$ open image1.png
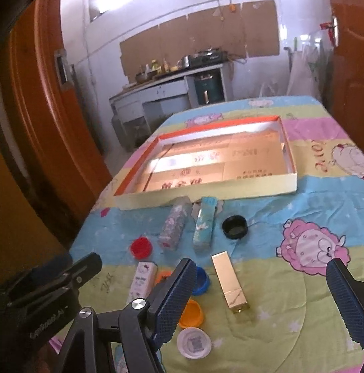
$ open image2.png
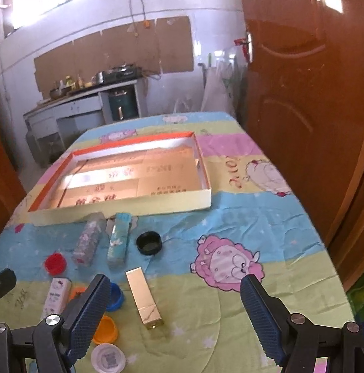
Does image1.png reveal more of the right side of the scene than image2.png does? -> No
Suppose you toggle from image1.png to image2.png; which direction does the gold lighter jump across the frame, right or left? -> Left
